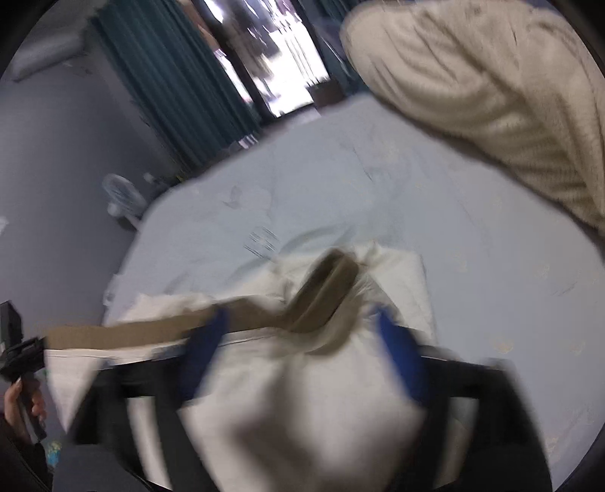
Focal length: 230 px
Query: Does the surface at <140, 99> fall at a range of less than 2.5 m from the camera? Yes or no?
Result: Yes
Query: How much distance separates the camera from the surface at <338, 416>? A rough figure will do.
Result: Roughly 18 cm
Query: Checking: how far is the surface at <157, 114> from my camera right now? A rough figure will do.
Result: Roughly 159 cm
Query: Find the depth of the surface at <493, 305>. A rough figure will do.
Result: Roughly 19 cm
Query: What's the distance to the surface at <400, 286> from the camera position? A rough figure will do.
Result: Roughly 23 cm
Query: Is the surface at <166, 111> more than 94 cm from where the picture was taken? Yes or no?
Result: Yes
